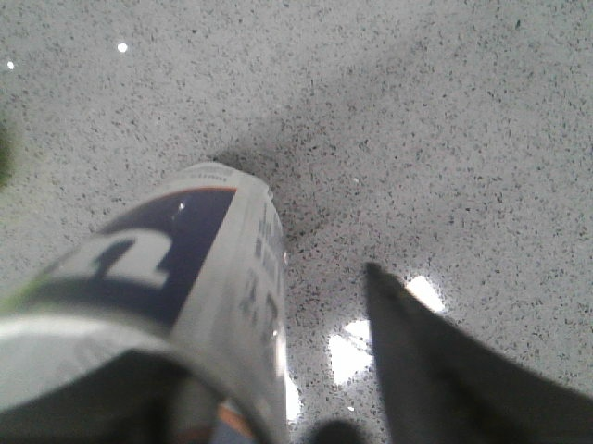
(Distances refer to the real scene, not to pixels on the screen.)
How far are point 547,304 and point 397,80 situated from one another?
0.548ft

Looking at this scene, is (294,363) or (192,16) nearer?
(294,363)

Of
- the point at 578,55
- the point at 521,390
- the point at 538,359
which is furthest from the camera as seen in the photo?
the point at 578,55

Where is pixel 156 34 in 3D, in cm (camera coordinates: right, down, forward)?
(-9.4, -11.2, 30.6)

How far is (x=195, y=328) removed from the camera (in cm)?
10.4

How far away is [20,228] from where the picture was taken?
28.9cm

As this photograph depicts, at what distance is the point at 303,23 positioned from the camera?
305 millimetres

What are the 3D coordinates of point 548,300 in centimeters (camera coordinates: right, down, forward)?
(15.2, 6.0, 27.7)

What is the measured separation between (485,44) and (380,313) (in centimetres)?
25.0

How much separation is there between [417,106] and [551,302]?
0.14 m

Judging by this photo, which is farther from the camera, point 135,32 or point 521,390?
point 135,32

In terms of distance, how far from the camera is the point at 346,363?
0.900ft

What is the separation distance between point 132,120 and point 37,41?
3.41 inches

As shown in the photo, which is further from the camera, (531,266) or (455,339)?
(531,266)

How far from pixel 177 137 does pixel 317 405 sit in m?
0.19

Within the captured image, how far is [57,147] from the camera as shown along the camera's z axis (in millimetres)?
296

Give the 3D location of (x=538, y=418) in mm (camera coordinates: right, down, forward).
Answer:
(34, 30, 64)

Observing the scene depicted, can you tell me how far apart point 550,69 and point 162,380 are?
30.8 centimetres

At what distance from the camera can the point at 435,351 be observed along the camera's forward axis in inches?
3.29

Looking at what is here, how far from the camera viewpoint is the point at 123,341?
0.310 feet

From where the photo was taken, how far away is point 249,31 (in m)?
0.30

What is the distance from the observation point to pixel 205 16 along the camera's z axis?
0.31 metres

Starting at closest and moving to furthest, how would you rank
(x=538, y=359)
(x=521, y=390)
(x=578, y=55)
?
1. (x=521, y=390)
2. (x=538, y=359)
3. (x=578, y=55)
